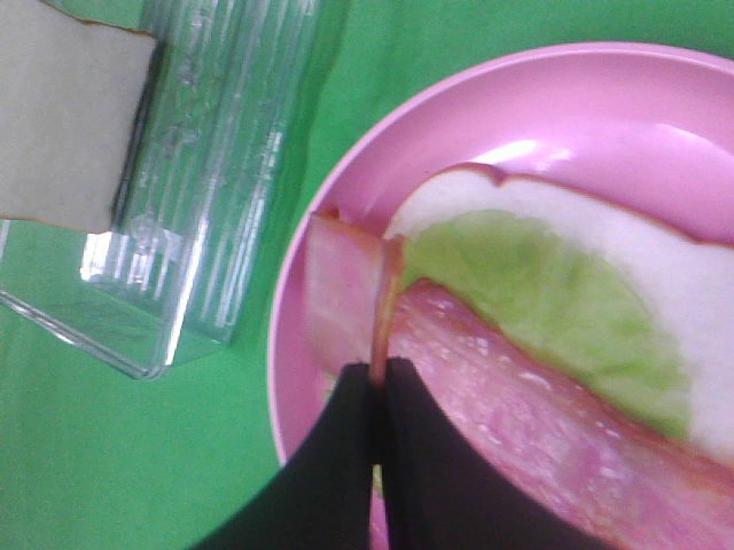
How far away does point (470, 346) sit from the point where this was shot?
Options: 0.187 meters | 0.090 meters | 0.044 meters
0.187 meters
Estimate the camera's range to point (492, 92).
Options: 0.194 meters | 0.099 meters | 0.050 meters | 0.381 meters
0.194 meters
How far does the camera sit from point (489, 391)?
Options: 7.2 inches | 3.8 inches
7.2 inches
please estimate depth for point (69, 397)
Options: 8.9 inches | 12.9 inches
12.9 inches
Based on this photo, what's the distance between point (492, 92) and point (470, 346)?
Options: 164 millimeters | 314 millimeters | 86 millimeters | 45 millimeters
86 millimeters
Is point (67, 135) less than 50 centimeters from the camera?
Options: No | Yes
Yes
